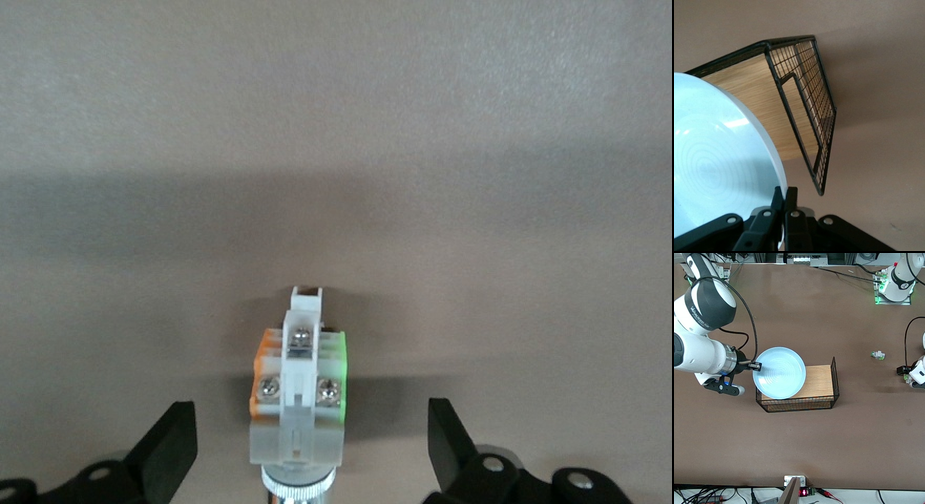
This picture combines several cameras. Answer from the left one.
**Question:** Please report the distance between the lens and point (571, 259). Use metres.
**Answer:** ~0.149 m

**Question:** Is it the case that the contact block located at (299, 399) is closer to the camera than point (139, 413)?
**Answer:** Yes

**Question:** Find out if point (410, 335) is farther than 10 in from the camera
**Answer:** No

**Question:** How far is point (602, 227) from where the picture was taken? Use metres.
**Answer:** ~0.146 m

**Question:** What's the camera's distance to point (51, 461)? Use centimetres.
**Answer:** ~16.8 cm

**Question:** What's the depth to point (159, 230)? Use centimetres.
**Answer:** ~14.2 cm

